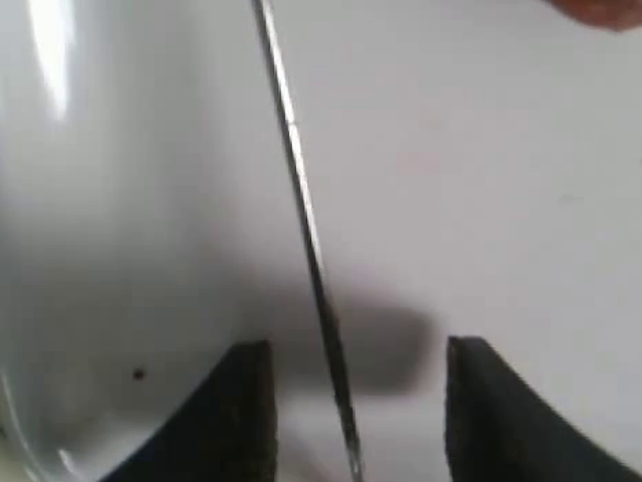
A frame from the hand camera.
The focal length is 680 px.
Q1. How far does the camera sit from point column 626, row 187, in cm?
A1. Close to 10.5 centimetres.

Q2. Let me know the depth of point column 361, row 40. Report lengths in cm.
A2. Looks like 9.1 centimetres.

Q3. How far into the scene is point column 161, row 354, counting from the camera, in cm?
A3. 11.7 centimetres.

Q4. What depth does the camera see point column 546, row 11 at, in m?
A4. Depth: 0.091 metres.

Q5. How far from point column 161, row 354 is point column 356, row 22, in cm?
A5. About 6.4 centimetres.

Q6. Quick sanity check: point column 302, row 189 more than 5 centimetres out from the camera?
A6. yep

